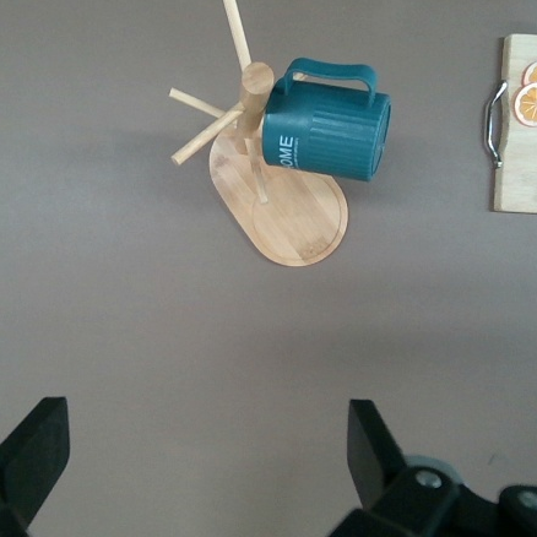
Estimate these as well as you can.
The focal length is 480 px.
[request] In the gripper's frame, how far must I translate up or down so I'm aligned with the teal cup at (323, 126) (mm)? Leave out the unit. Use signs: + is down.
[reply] -141
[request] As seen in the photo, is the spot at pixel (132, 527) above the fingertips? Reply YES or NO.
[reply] NO
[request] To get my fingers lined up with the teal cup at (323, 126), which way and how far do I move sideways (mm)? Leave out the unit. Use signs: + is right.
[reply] 80
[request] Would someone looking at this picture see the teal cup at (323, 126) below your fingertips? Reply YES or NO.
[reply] NO
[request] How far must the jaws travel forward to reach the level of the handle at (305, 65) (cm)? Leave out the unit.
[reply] 23.6
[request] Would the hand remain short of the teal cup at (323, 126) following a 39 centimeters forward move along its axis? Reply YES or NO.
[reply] NO
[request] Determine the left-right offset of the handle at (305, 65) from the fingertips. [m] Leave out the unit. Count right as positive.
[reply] 0.065
